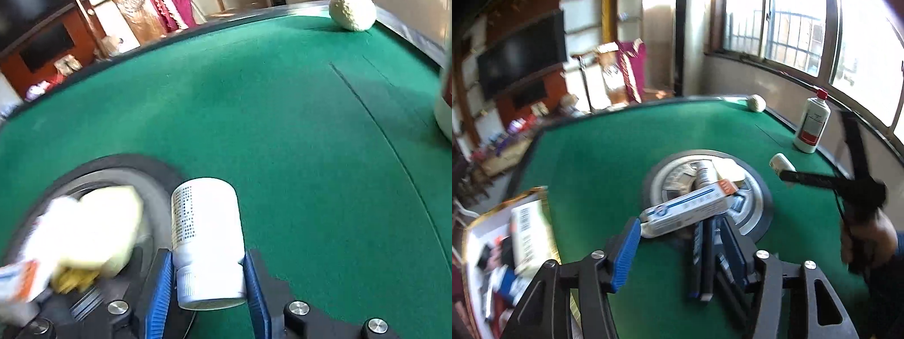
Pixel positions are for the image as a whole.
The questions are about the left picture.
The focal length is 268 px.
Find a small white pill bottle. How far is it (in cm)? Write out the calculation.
Position in the image: (206, 239)
Opposite edges: (172, 246), (244, 241)
Size in the image = sqrt((244 - 172)**2 + (246 - 241)**2) = 72 px
Actual size ~ 3.1 cm
Distance = focal length * actual size / size in the image = 268 * 3.1 / 72 = 11.5 cm
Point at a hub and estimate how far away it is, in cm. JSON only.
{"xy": [150, 165], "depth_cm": 22.7}
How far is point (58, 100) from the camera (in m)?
0.44
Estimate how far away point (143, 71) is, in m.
0.37
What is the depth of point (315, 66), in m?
0.25
